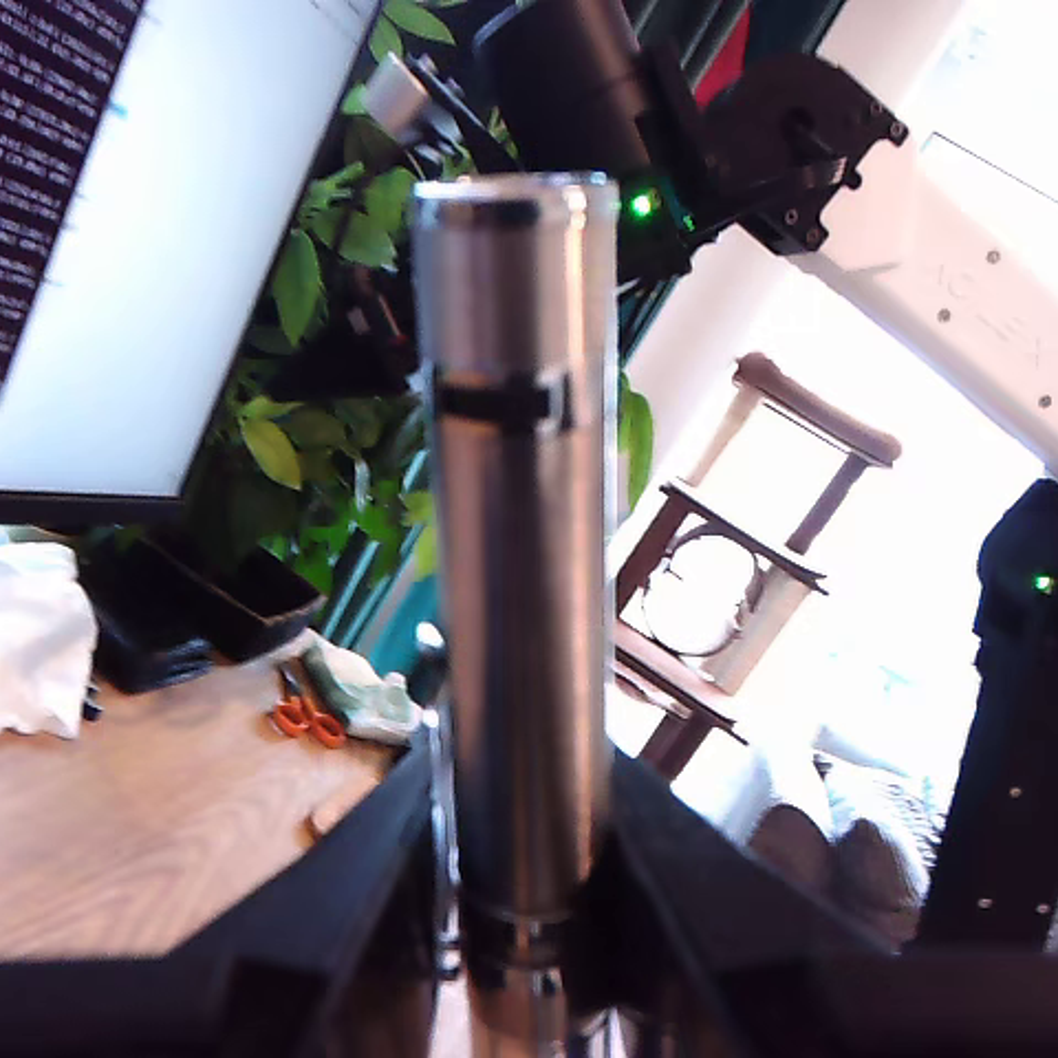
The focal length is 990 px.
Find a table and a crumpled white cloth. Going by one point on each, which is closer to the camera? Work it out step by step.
Table: pixel (29, 827), depth ≈ 48.0 cm
Crumpled white cloth: pixel (12, 629), depth ≈ 55.1 cm
Compare the depths: 48.0 < 55.1
Closer to the camera: table
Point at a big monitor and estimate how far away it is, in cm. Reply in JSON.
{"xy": [7, 245], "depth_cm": 41.5}
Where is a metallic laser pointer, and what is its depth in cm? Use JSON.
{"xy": [516, 532], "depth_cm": 8.7}
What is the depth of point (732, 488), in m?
3.02
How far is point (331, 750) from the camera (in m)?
0.71
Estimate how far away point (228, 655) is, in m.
0.75
